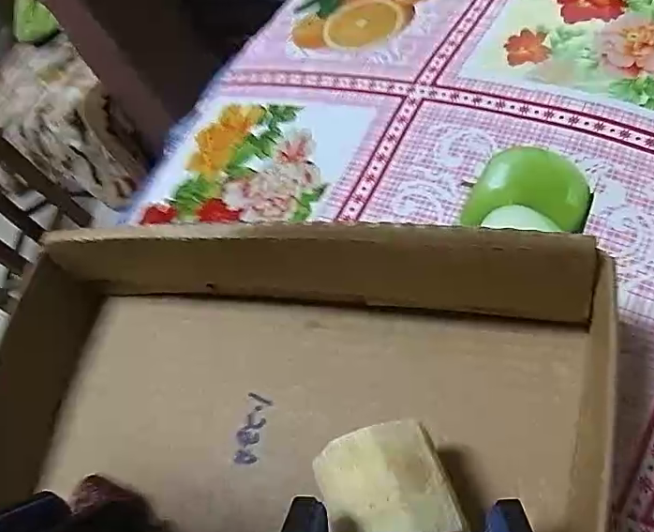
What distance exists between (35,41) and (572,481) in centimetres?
252.0

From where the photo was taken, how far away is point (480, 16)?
237 millimetres

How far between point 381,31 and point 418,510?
21.6cm

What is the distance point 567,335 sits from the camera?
150 mm

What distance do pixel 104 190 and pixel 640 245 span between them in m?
1.746

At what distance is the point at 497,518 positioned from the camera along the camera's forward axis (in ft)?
0.337

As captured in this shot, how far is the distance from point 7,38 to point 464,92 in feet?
10.570

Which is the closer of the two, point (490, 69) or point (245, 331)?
point (245, 331)

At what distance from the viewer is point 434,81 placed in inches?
8.83

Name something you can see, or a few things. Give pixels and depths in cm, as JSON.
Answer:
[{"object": "pale cube", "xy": [392, 504], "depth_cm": 11.7}]

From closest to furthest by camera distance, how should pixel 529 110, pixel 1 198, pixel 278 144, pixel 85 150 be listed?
1. pixel 529 110
2. pixel 278 144
3. pixel 85 150
4. pixel 1 198

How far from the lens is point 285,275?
0.178 m

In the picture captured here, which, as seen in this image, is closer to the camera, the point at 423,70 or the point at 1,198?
the point at 423,70

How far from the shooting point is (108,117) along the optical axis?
4.382 feet

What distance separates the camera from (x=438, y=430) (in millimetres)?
149

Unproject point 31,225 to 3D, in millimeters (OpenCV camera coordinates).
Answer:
(-1002, -171, 1779)

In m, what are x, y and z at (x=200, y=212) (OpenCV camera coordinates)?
(-0.054, -0.024, 0.244)

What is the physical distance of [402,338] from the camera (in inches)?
6.65
